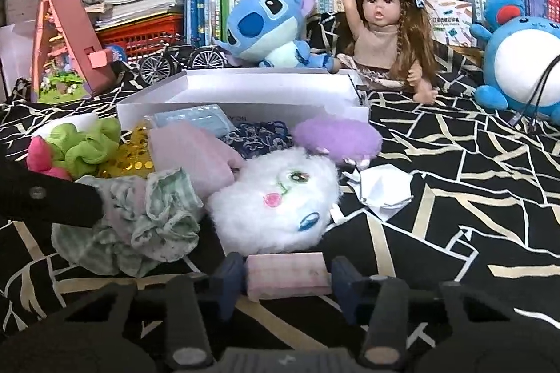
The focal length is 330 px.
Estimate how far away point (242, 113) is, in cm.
33.8
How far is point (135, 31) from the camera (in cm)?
60.4
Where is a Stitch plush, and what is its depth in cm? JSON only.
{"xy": [265, 25], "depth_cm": 50.0}
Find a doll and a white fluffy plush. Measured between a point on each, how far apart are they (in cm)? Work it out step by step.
Doll: at (391, 51), depth ≈ 50.6 cm
White fluffy plush: at (280, 201), depth ≈ 17.5 cm
Gap in the image plane ≈ 28.9 cm
Depth gap = 50.6 − 17.5 = 33.1 cm
Distance = √(gap in the image plane² + depth gap²) = √(28.9² + 33.1²) = 43.9 cm
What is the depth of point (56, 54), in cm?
52.4
